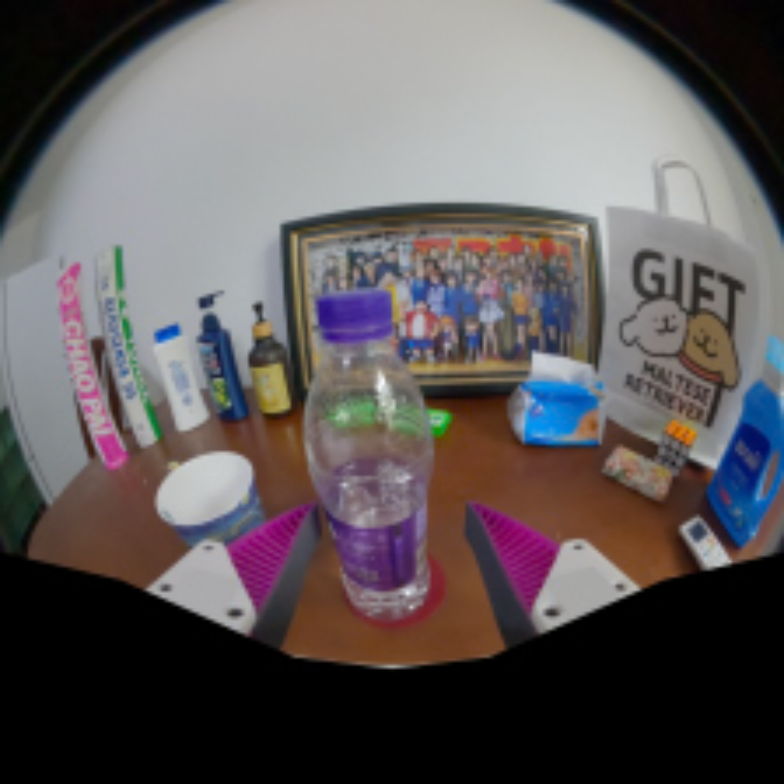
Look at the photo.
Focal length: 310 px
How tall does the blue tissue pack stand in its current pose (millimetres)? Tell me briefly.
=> I'd say 78 millimetres.
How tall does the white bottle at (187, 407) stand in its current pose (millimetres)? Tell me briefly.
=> It stands 186 millimetres high.
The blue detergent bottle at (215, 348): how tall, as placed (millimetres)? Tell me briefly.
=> It stands 178 millimetres high.
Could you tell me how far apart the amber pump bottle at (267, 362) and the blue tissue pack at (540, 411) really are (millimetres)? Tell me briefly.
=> The distance is about 428 millimetres.
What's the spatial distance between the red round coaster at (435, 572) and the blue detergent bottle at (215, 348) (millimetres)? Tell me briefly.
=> Around 476 millimetres.
